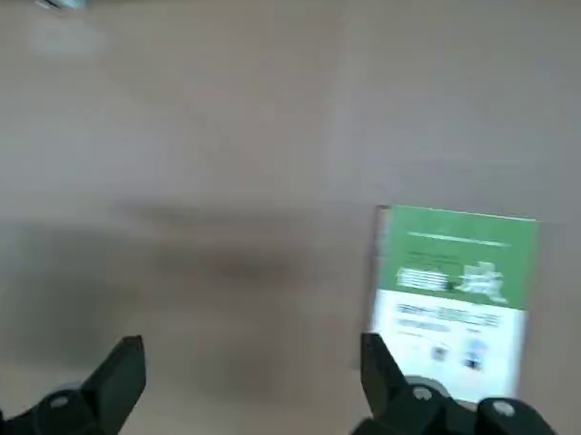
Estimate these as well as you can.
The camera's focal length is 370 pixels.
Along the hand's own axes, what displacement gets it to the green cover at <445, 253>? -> Right 0.22 metres, down 0.04 metres and forward 0.31 metres.
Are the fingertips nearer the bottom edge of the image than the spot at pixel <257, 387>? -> No.
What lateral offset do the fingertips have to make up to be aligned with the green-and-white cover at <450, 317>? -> Right 0.23 metres.
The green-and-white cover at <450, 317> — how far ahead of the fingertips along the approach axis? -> Roughly 0.31 metres.
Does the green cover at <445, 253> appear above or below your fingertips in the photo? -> Above.
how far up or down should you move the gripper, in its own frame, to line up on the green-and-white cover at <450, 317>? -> Down 0.12 metres.
